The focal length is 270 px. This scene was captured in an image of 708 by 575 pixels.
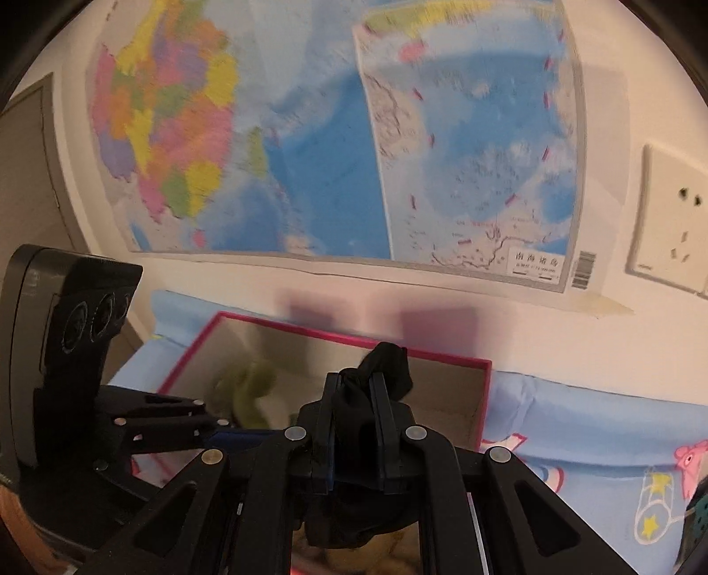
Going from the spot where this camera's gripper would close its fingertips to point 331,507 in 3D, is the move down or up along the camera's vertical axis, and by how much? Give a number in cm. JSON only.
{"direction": "down", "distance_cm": 5.4}

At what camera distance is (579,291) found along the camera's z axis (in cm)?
14.1

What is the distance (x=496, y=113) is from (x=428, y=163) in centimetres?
5.5

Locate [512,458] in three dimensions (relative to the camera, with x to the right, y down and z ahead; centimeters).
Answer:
(4.5, 4.2, 6.1)

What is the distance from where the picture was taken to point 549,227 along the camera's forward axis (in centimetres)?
13.1

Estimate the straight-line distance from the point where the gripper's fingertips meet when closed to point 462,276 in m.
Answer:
0.113

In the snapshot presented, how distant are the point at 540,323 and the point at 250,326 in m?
0.271

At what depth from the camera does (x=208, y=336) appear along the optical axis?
273mm

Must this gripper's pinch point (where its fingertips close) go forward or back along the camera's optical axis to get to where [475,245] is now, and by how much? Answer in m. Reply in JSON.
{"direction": "forward", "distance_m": 0.036}

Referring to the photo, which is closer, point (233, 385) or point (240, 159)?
point (240, 159)

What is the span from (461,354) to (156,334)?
1.944 ft

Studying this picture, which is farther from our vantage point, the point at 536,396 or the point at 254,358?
the point at 254,358

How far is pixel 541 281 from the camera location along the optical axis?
155 millimetres

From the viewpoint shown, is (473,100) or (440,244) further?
(440,244)

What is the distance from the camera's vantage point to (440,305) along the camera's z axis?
0.213 meters

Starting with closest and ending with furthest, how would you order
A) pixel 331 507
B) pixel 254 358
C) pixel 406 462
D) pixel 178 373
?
pixel 406 462
pixel 331 507
pixel 178 373
pixel 254 358

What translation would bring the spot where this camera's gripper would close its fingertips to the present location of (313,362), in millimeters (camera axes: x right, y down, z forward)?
(-44, 15, 140)

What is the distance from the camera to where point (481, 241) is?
0.532ft

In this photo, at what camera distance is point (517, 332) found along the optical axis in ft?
0.619

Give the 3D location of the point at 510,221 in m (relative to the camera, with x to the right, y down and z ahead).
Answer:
(0.096, -0.056, 0.143)

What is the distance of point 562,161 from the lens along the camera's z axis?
10.3 centimetres

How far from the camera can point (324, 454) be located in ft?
0.230

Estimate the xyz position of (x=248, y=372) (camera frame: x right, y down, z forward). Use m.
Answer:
(-0.102, 0.057, 0.239)

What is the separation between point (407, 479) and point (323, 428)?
31mm

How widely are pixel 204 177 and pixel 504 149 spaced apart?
0.931 feet

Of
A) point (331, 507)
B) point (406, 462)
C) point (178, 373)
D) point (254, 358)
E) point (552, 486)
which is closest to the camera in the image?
point (406, 462)
